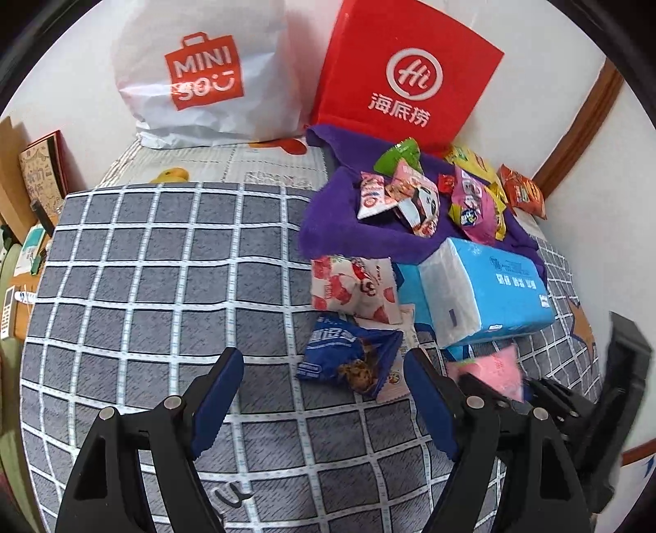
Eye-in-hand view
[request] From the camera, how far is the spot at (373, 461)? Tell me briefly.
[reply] Somewhere near 138mm.
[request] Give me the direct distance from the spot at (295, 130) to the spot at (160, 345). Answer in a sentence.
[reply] I get 333mm.
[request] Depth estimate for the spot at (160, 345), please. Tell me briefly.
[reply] Looks like 146mm.
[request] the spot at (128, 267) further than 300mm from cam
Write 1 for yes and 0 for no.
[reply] 0
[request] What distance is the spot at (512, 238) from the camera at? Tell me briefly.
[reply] Approximately 323mm.
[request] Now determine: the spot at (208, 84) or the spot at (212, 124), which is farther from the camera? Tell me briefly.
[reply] The spot at (212, 124), I'd say.
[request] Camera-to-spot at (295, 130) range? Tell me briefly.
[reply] 324mm or so.
